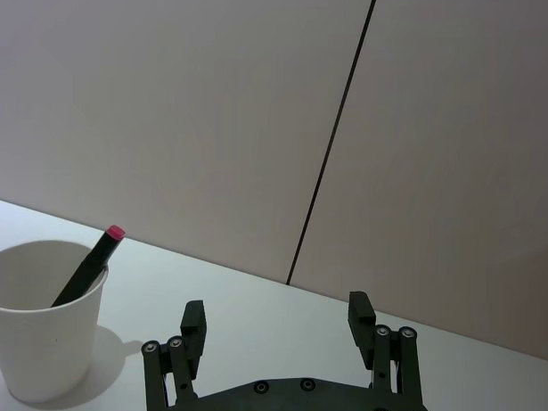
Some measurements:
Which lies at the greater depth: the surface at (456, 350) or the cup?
The surface at (456, 350)
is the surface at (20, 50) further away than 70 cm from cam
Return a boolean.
False
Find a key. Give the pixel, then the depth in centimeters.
No key in view
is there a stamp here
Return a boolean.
False
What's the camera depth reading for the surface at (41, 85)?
~43.4 cm
